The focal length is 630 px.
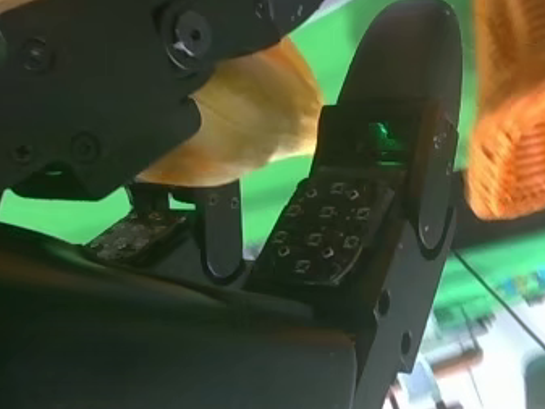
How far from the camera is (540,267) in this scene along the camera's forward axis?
2.643ft

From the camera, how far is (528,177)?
0.333 metres

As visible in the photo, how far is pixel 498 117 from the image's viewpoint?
19.6 centimetres

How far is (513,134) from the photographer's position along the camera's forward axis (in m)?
0.200

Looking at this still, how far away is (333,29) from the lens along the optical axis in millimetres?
251

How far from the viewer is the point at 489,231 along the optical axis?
789 millimetres

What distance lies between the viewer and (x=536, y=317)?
1813 mm

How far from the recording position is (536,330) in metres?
1.814

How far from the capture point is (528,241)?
2.536ft
